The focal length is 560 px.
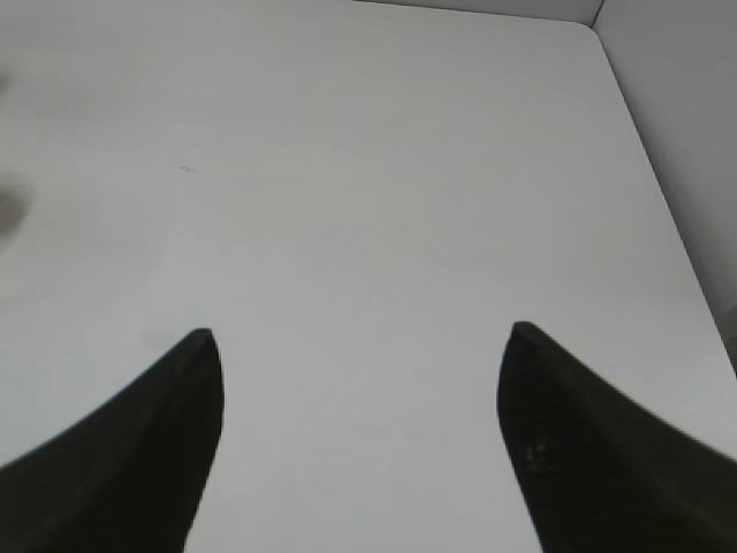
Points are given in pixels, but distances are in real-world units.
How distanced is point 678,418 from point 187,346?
1.131ft

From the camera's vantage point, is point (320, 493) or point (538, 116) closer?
point (320, 493)

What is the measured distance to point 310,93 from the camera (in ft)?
1.662

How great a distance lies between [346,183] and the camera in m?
0.448

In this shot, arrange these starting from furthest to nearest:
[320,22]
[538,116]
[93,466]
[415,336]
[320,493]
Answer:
[320,22]
[538,116]
[415,336]
[320,493]
[93,466]

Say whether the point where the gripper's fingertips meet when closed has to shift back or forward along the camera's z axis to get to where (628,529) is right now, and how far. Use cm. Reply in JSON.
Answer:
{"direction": "back", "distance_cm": 4.8}

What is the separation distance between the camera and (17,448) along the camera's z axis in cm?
31.7

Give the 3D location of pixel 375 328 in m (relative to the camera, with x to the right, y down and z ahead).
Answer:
(0.003, 0.049, 0.376)

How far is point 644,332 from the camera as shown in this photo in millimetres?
388

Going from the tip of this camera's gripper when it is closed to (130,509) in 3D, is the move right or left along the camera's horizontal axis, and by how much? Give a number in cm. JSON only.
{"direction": "left", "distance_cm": 3.0}

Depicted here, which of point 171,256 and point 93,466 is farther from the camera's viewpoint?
point 171,256

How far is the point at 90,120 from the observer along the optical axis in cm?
47.0

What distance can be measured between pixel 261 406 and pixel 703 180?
1.218ft

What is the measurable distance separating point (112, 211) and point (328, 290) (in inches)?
6.79

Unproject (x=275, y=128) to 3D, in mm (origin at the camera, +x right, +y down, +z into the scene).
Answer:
(-81, -108, 479)

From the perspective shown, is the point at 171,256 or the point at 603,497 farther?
the point at 171,256

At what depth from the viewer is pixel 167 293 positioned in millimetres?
381

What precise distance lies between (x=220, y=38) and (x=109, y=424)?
529 millimetres

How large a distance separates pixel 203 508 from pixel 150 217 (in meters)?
0.211

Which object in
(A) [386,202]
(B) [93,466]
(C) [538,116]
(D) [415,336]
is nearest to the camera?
(B) [93,466]

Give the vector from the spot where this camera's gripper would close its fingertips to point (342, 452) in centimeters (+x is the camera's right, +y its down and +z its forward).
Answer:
(-1.5, 8.8, 20.7)

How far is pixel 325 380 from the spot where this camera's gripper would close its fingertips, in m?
0.239

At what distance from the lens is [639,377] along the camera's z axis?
368mm

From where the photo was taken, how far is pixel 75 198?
421 millimetres

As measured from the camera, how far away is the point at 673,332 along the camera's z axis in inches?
15.32

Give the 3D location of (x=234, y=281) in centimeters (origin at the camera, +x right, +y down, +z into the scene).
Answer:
(-9.4, 1.8, 39.0)

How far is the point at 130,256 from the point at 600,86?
44.1 cm
